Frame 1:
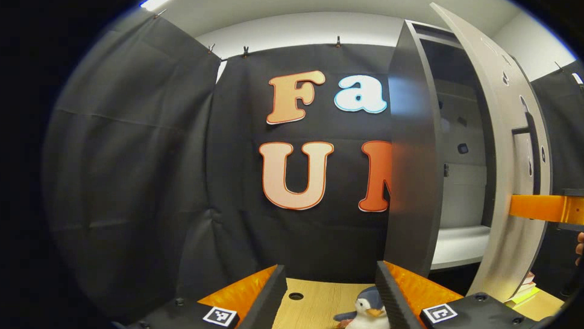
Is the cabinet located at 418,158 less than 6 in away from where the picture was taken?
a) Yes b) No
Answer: b
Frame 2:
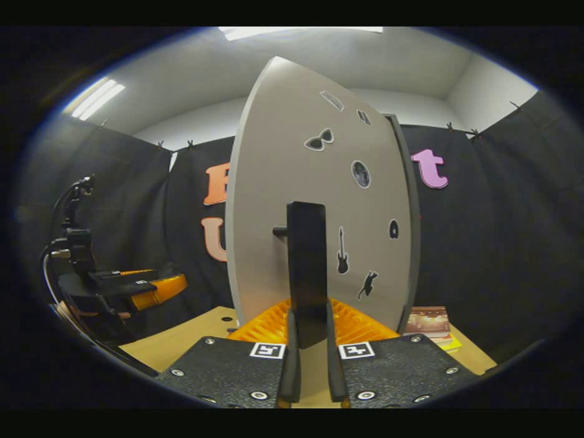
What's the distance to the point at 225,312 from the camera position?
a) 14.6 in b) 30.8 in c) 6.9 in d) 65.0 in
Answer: b
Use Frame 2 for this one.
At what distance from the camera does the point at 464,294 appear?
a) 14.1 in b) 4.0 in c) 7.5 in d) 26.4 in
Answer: d
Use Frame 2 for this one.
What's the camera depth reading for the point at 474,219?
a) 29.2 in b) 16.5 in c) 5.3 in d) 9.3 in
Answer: a
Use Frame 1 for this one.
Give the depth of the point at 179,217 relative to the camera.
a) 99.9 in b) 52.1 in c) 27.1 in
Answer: c
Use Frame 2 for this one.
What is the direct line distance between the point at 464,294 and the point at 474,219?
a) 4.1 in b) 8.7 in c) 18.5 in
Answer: c
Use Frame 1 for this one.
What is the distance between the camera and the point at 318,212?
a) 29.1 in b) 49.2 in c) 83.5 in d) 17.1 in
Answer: a
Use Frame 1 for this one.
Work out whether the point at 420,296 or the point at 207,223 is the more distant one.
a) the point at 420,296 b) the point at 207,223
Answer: b
